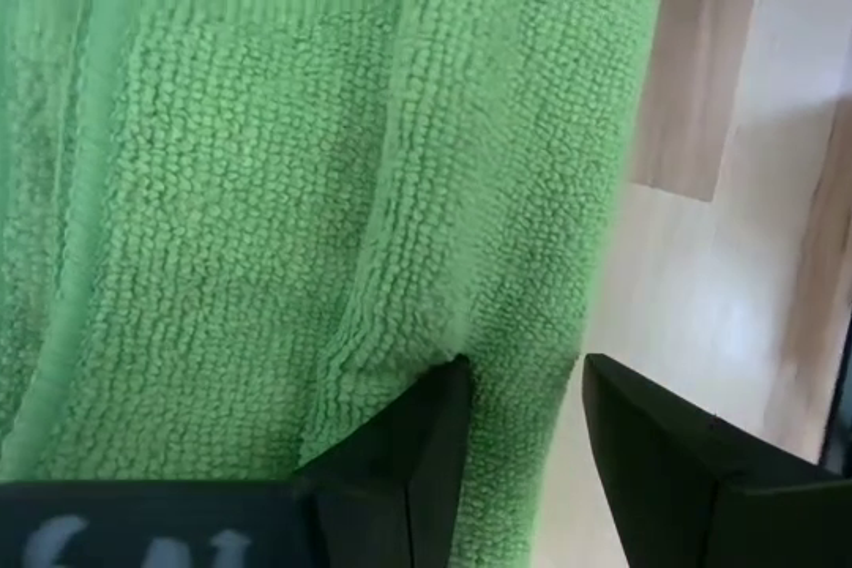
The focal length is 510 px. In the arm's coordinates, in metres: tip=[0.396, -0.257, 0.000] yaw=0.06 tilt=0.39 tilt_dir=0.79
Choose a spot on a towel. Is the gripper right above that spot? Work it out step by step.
Towel: pixel (515, 355)
Spot straight below the gripper: (520, 378)
Error right in the picture: about -0.001 m
Error up in the picture: about 0.005 m
Picture right, in the arm's axes = (cos(yaw), sin(yaw)) = (cos(0.06), sin(0.06)) = (0.998, 0.060)
Picture up, in the arm's axes = (-sin(yaw), cos(yaw)) = (-0.060, 0.998)
Move = error right * picture right + error up * picture up = -0.001 * (0.998, 0.060) + 0.005 * (-0.060, 0.998) = (-0.001, 0.005) m
Goal = tip + move = (0.396, -0.257) + (-0.001, 0.005) = (0.395, -0.252) m
Length of the move = sqrt((-0.001)^2 + 0.005^2) = 0.005 m
Lined up (within 0.02 m)? 0.005 < 0.02, so yes
